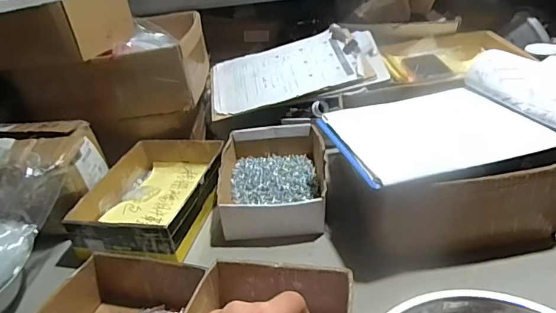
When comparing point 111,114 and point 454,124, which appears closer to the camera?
point 454,124

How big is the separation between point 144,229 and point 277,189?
229mm

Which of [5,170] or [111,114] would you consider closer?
[5,170]

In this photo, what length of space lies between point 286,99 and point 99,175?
357mm

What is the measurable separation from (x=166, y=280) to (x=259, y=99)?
0.412 meters

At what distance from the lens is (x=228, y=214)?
644mm

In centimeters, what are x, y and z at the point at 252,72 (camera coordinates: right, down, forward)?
(-5.3, -17.7, 92.7)

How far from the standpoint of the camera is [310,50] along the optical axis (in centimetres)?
94.0

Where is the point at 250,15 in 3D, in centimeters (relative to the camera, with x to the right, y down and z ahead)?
(-6.7, -34.4, 107.8)

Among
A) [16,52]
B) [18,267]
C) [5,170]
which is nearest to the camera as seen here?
[18,267]

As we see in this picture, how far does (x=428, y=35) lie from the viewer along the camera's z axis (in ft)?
3.200

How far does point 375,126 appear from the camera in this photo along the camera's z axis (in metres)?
0.688

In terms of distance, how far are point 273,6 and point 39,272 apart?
0.815m

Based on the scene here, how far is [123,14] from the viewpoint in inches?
32.70

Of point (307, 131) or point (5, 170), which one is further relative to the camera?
point (307, 131)

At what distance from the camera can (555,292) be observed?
1.810 feet

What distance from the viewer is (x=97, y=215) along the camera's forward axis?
692 mm

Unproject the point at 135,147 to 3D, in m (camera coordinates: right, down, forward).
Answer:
(-0.257, -0.015, 0.794)

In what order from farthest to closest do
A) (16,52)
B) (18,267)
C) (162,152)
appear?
(162,152)
(16,52)
(18,267)

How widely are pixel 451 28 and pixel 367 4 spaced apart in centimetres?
19.3

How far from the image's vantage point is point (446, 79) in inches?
31.29

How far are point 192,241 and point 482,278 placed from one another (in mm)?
411

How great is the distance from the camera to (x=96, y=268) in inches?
21.88
